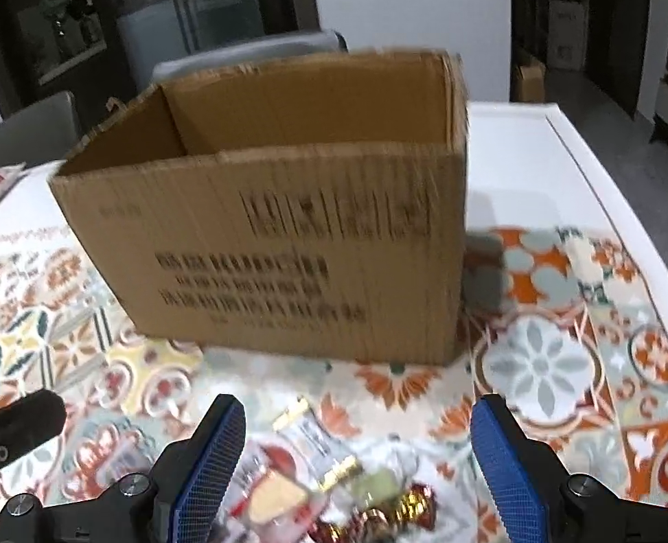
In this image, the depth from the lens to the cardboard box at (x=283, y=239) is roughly 7.7in.
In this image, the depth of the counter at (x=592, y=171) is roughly 15.2in.
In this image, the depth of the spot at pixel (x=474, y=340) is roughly 10.3in.
